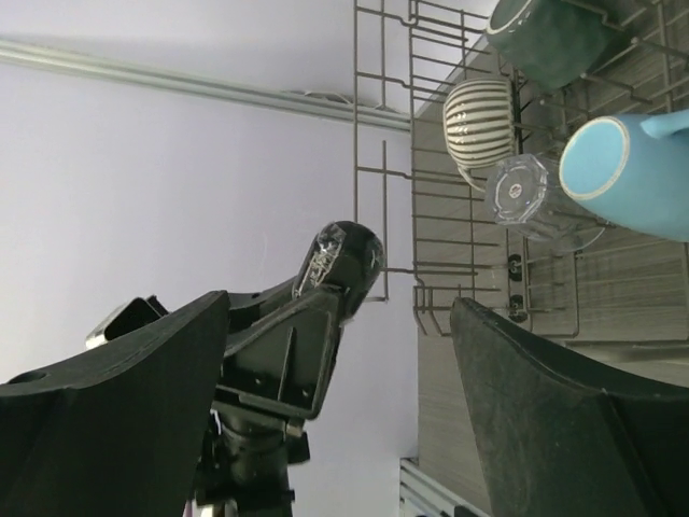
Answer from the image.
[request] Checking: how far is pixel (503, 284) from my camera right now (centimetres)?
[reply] 53.7 centimetres
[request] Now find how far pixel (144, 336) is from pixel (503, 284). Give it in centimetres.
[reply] 50.3 centimetres
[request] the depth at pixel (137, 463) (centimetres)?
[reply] 8.6 centimetres
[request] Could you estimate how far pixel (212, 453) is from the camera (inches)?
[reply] 12.5 inches
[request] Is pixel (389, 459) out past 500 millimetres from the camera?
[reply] yes
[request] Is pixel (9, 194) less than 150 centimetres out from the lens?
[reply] yes
